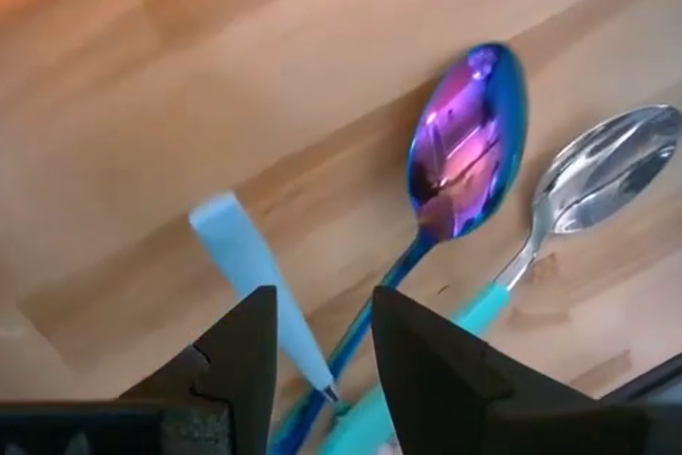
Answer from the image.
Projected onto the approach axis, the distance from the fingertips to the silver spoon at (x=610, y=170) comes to 77 millimetres.
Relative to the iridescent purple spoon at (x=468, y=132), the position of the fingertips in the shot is lower.
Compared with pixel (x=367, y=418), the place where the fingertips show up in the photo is higher.
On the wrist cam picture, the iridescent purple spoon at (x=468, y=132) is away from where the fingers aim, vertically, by 32 millimetres up.
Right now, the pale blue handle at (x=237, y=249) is 55 millimetres from the gripper tips.
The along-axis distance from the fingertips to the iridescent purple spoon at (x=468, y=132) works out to 54 millimetres.
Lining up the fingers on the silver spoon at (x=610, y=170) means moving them 115 millimetres to the right and 14 millimetres up.
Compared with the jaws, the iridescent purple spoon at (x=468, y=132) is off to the right.
